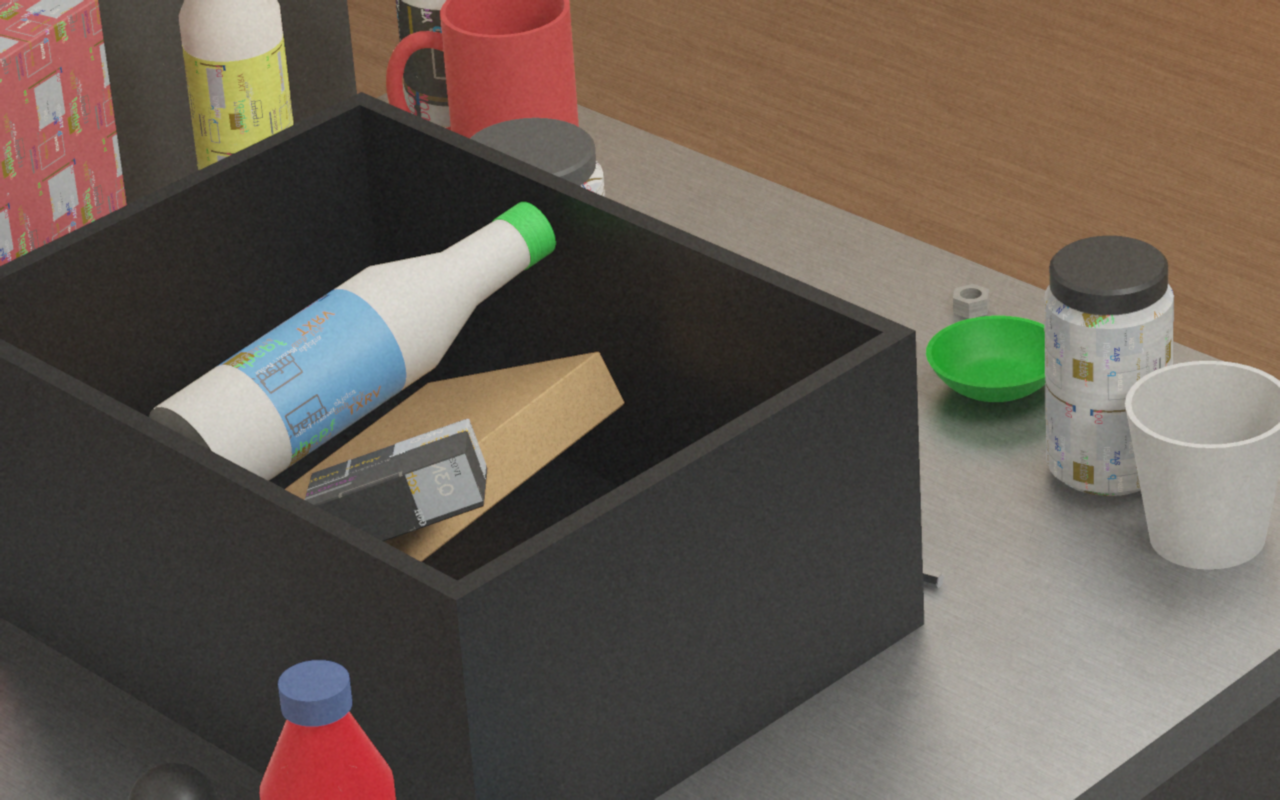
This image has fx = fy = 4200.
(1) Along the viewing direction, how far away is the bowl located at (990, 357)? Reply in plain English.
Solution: It's roughly 230 centimetres from the lens.
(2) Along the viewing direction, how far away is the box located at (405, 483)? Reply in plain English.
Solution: It's roughly 198 centimetres from the lens.
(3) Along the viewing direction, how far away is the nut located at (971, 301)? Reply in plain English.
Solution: It's roughly 235 centimetres from the lens.
